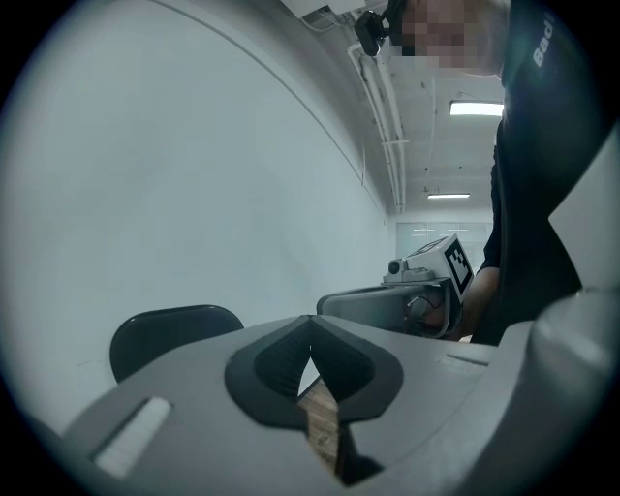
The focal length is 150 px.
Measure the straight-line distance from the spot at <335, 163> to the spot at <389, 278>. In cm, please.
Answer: I'd say 123.8 centimetres.
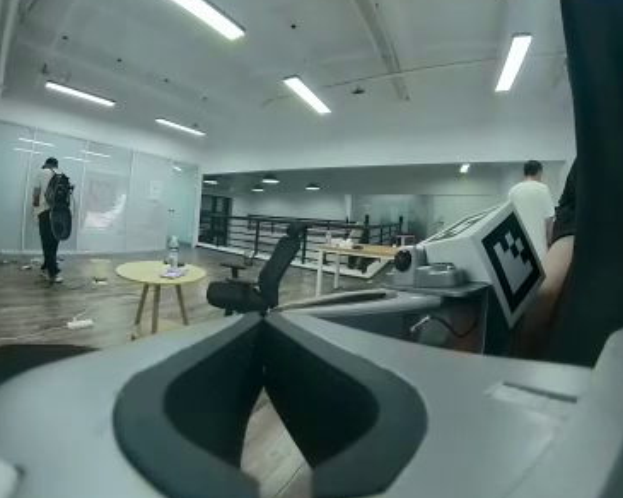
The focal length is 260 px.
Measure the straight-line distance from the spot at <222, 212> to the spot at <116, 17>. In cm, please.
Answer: I'd say 392.7 centimetres.
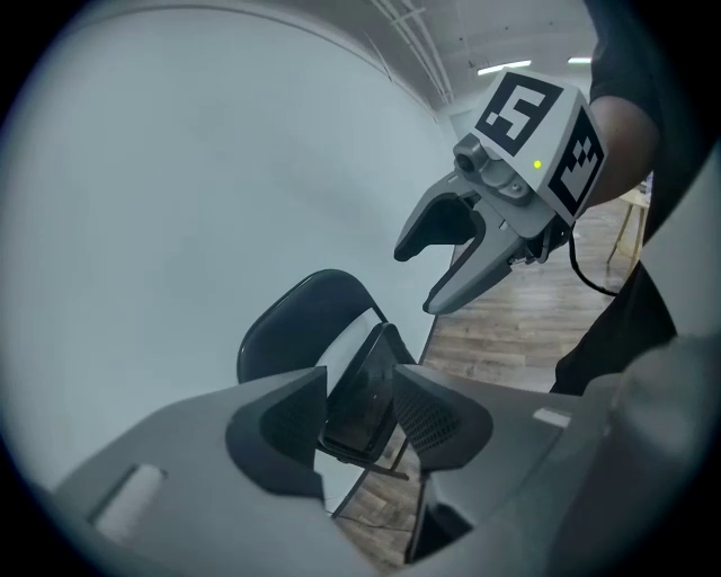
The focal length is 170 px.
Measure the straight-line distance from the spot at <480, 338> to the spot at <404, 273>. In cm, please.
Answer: I'd say 71.8 centimetres.
